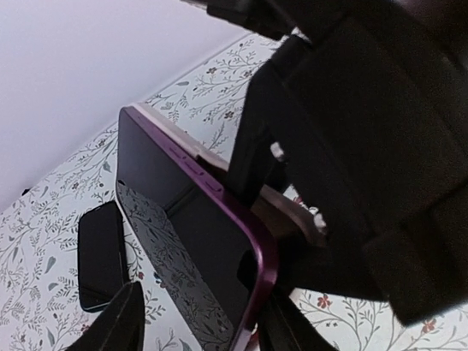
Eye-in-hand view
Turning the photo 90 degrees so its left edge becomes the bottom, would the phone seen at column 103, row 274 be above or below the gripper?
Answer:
Below
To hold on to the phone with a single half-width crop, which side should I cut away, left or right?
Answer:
Right
